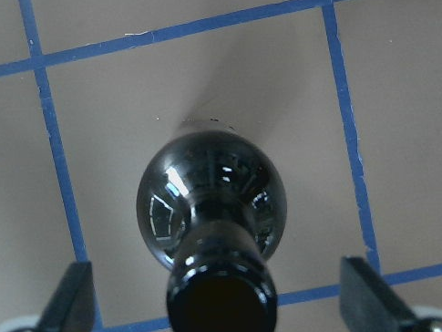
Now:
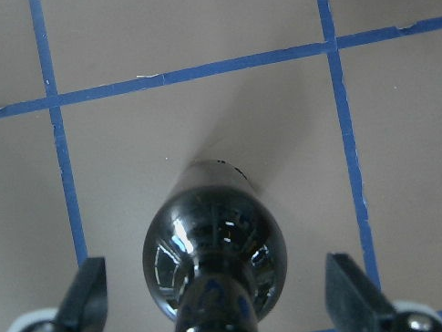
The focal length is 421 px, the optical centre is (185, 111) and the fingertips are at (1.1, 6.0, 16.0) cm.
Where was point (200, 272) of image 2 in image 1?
[198, 217]
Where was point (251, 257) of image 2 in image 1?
[252, 200]
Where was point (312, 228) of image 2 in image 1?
[307, 185]
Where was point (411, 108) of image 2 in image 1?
[407, 62]
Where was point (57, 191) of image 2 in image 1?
[46, 155]
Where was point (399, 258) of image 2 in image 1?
[395, 214]
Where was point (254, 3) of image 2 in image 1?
out of view
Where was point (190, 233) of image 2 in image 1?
[184, 177]
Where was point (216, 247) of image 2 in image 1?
[214, 188]
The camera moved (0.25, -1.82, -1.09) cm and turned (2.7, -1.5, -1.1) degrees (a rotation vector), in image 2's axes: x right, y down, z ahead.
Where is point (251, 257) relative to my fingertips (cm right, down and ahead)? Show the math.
Same point in image 1: (252, 200)
Lens distortion: small
Without the rotation = (252, 200) rotated by (-2.7, 1.5, 1.1) degrees = (262, 223)
Shift in y = 223 − 257 = -34 px
Pixels from centre = 223 − 111 = 112 px
Depth = (focal length × move down − pixels from centre × move ahead) / shift = (421 × (-1.82) − 112 × (-1.09)) / (-34) = (-766.22 − (-122.08)) / (-34) = -644.14 / (-34) = 18.9 cm
Right of the camera = (x − centre x) × depth / focal length = (251 − 185) × 18.9 / 421 = 3.0 cm
Down from the camera = (y − centre y) × depth / focal length = (257 − 111) × 18.9 / 421 = 6.6 cm
Offset = (right, down, depth) − fingertips = (3.0, 6.6, 18.9) − (1.1, 6.0, 16.0) = (1.9, 0.6, 2.9) cm
Between the fingers? no
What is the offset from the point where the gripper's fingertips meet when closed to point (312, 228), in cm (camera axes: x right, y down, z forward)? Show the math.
Same point in image 1: (307, 185)
Lens distortion: small
Without the rotation = (307, 185) rotated by (-2.7, 1.5, 1.1) degrees = (319, 209)
Shift in y = 209 − 228 = -19 px
Pixels from centre = 209 − 111 = 98 px
Depth = (focal length × move down − pixels from centre × move ahead) / shift = (421 × (-1.82) − 98 × (-1.09)) / (-19) = (-766.22 − (-106.82)) / (-19) = -659.4 / (-19) = 34.7 cm
Right of the camera = (x − centre x) × depth / focal length = (312 − 185) × 34.7 / 421 = 10.5 cm
Down from the camera = (y − centre y) × depth / focal length = (228 − 111) × 34.7 / 421 = 9.6 cm
Offset = (right, down, depth) − fingertips = (10.5, 9.6, 34.7) − (1.1, 6.0, 16.0) = (9.4, 3.6, 18.7) cm
Between the fingers? no
